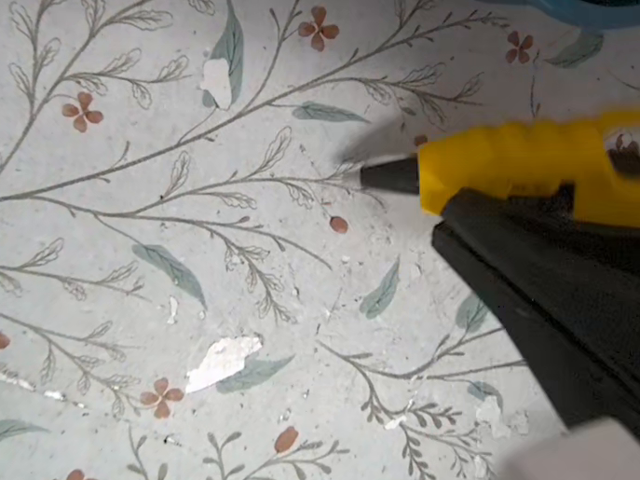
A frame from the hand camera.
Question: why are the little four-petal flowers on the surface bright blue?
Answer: they're not blue, they're reddish-orange

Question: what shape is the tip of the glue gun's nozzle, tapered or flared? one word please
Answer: tapered

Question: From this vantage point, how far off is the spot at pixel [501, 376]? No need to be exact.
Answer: 28 centimeters.

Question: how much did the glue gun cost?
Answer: can't tell from the photo

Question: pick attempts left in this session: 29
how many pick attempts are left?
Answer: 29 pick attempts

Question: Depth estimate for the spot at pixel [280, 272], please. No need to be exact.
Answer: 24 centimeters.

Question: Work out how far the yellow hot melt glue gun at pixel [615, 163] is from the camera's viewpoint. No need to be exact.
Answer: 20 centimeters.

